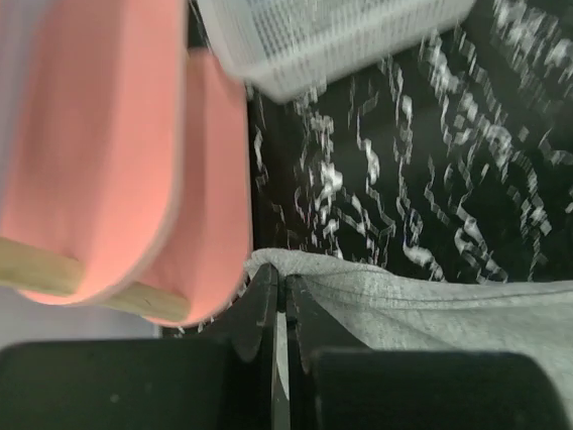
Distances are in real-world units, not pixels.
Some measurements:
[request] What's the length of the vector from point (4,2) to point (193,17)?
[reply] 269 mm
[request] Which is nearer to the camera, would you say: point (48,204) or point (292,229)?
[reply] Point (48,204)
[request] depth check: point (291,164) vs point (193,17), which is farther
[reply] Point (193,17)
[request] camera to point (4,2) distance pls
[reply] 408 mm
[request] between point (101,22) and point (403,153) which is further from camera
[reply] Point (403,153)
